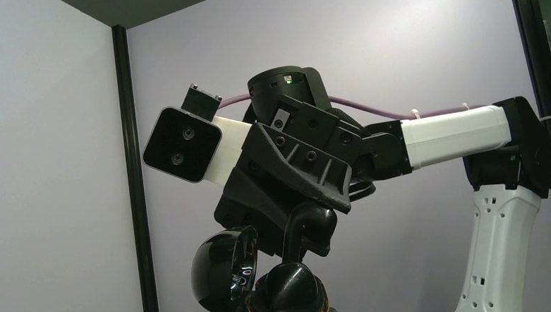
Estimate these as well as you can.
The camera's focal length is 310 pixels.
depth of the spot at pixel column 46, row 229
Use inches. approx. 26.1 in
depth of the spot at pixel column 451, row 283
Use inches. approx. 25.2 in
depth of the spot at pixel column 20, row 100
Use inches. approx. 25.8 in
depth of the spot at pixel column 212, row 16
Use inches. approx. 33.8 in
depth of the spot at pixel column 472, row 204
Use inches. approx. 24.9 in
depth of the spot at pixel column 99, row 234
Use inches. approx. 30.7 in
